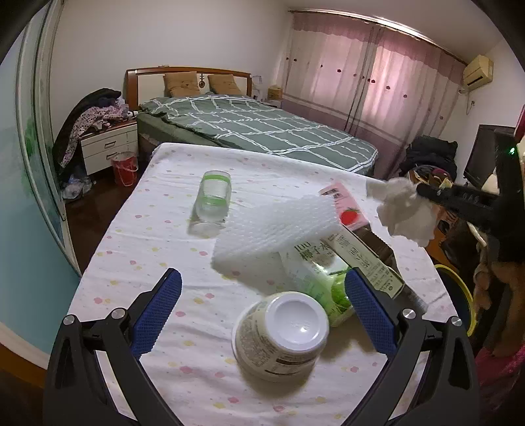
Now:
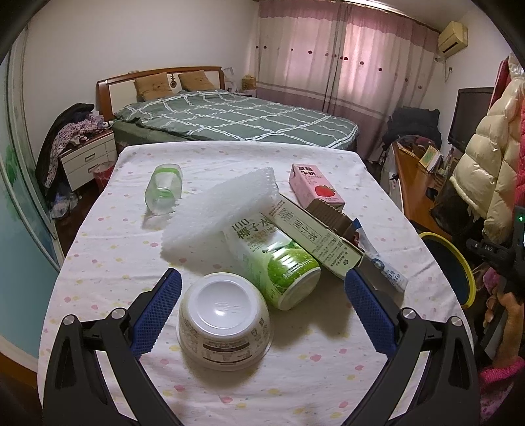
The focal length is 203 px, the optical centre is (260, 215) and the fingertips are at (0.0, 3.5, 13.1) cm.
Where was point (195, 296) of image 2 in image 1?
[273, 313]
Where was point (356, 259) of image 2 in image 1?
[399, 286]
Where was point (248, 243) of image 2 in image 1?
[312, 265]
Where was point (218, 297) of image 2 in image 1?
[292, 315]
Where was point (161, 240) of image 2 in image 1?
[213, 250]
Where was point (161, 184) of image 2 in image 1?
[212, 191]
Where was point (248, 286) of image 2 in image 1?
[317, 306]
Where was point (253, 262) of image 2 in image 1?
[316, 283]
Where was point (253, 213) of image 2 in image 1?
[318, 237]
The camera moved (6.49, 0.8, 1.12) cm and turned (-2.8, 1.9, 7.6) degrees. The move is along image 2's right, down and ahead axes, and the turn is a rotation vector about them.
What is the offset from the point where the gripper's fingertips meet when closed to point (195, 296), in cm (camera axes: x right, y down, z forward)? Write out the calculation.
In image 1: (273, 313)
Lens distortion: too large to triangulate
Depth by eye ~ 14.2 cm
Right of the camera ~ -5.0 cm
Down from the camera ~ 6.3 cm
From the fingertips = (right, down, depth) - fingertips = (-5.0, 6.3, 14.2) - (0.0, 3.5, 13.1) = (-5.0, 2.8, 1.1) cm
Would closing now pinch that exact spot? no
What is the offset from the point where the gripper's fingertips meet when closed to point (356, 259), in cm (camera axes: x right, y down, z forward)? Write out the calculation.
In image 1: (399, 286)
Lens distortion: too large to triangulate
Depth by eye ~ 17.1 cm
Right of the camera ~ 9.0 cm
Down from the camera ~ 4.1 cm
From the fingertips = (right, down, depth) - fingertips = (9.0, 4.1, 17.1) - (0.0, 3.5, 13.1) = (9.0, 0.6, 4.0) cm
Would closing now pinch that exact spot? no
